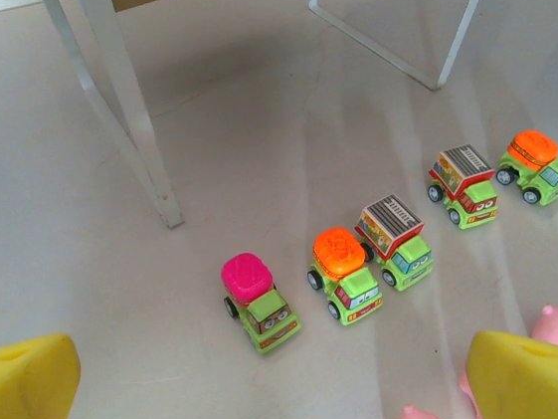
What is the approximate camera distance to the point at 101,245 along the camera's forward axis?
27.0cm

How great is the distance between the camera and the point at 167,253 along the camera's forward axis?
0.874 feet

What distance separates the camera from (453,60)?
14.17 inches

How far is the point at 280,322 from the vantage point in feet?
0.71

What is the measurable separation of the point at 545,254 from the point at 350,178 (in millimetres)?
143

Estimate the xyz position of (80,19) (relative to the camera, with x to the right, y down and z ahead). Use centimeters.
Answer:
(-24.3, -23.2, 46.5)

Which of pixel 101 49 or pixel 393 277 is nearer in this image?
pixel 101 49

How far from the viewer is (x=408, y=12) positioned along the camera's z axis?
481mm

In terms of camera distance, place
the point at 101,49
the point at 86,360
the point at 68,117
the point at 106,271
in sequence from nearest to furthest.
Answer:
the point at 101,49 → the point at 86,360 → the point at 106,271 → the point at 68,117

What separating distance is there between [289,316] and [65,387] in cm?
14.5

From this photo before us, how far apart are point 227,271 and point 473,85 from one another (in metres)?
0.32

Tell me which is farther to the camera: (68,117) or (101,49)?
(68,117)

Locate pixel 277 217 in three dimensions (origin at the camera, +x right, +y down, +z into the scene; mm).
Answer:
(-2, 6, 287)

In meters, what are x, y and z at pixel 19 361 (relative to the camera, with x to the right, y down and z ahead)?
(-0.051, 0.030, 0.074)

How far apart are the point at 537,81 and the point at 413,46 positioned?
5.01 inches

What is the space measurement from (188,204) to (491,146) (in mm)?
257

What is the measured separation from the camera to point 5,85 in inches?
15.03

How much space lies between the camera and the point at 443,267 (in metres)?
0.26

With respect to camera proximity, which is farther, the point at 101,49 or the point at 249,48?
the point at 249,48

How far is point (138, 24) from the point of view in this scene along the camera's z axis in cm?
45.7

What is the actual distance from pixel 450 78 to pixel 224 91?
0.23 meters

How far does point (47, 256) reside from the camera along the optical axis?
0.26 metres

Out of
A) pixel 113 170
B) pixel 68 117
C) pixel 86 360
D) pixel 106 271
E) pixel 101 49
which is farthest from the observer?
pixel 68 117
